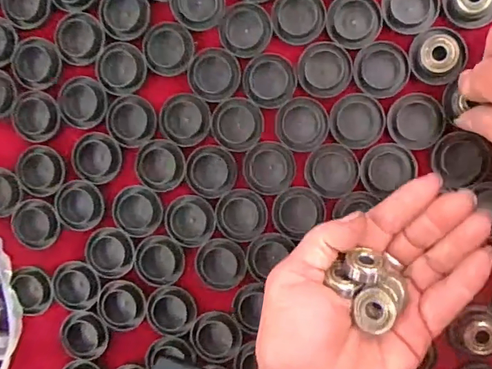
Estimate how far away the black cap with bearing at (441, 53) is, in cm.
27.2
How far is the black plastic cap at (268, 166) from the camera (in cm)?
29.1
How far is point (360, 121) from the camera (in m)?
0.281
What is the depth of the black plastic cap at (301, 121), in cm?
28.7
